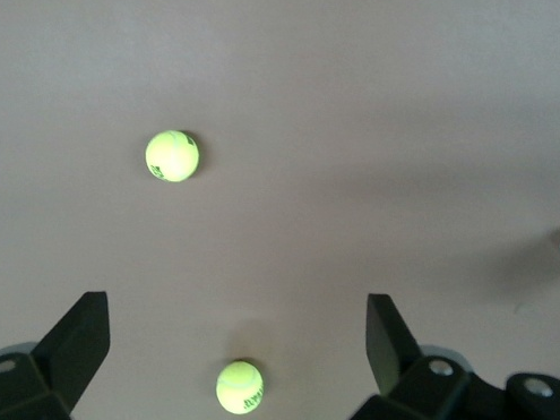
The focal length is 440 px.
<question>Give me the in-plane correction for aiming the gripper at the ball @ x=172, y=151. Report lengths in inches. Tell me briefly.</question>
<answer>4.3 inches left and 1.2 inches up, then it's aligned.</answer>
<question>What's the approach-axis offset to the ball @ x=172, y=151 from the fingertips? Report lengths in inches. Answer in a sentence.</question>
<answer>That'd be 15.7 inches.</answer>
